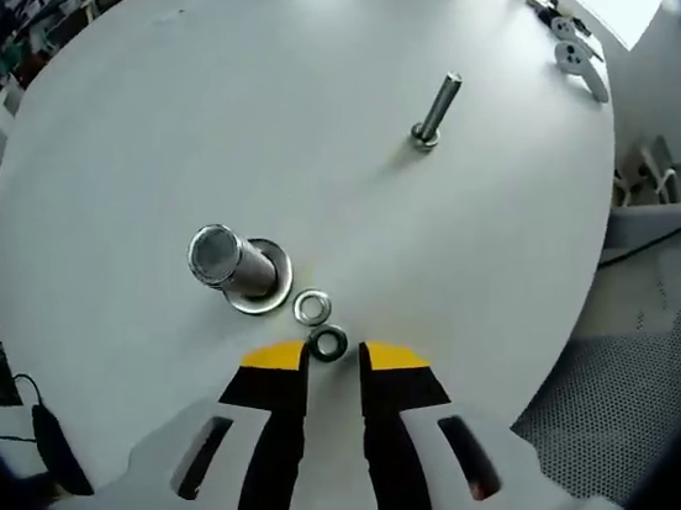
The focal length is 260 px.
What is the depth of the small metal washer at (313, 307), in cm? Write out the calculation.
Physical size ≈ 2.0 cm
Opposite edges: (293, 307), (331, 307)
Apparent size = 331 - 293 = 38 px
Distance from the camera = focal length * physical size / apparent size = 260 * 2.0 / 38 = 13.7 cm
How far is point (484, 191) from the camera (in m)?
0.155
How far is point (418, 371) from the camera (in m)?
0.077
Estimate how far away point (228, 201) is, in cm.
14.8
